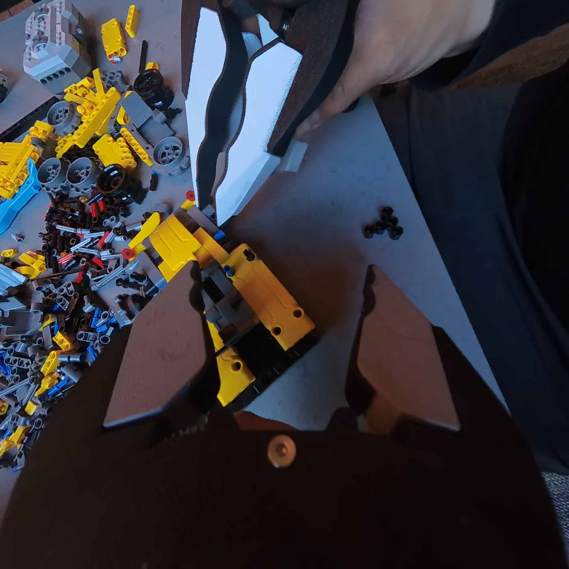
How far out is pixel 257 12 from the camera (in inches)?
4.53

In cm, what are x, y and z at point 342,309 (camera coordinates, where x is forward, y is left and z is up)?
(16.8, -4.1, -1.7)

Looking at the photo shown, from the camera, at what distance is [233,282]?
152mm

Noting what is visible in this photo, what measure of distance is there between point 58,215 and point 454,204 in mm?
408

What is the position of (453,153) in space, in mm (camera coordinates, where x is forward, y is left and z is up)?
(269, -191, 147)

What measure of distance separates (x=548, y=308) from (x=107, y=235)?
403 millimetres

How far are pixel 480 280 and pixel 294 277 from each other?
19.4cm

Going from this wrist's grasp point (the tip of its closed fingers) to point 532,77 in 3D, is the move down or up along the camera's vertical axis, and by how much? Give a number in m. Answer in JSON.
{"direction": "up", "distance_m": 0.732}

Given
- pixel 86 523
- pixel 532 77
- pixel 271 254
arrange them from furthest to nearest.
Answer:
1. pixel 532 77
2. pixel 271 254
3. pixel 86 523

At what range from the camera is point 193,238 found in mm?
155

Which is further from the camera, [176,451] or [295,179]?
[295,179]

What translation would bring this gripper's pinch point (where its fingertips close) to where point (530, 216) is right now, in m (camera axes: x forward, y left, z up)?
(0.069, -0.228, 0.048)

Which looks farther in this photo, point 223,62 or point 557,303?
point 557,303

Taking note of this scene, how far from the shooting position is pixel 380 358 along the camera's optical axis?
2.94 inches

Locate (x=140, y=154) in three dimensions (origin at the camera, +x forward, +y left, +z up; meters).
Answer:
(0.232, 0.140, 0.126)

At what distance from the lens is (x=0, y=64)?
0.333m

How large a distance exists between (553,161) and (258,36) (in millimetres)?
257

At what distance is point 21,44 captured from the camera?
0.333 metres

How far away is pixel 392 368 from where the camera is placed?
72mm

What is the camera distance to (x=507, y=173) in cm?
24.5

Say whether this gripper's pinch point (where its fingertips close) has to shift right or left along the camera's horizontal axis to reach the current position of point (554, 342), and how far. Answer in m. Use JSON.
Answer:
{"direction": "right", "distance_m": 0.236}

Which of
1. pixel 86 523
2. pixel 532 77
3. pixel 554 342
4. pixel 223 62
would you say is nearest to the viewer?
pixel 86 523

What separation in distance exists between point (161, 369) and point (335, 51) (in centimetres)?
13.4

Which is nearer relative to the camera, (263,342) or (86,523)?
(86,523)

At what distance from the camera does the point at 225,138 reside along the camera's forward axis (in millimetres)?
153

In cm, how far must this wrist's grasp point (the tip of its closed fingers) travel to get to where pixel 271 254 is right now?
3.8

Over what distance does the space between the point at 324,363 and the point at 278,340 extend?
44 mm
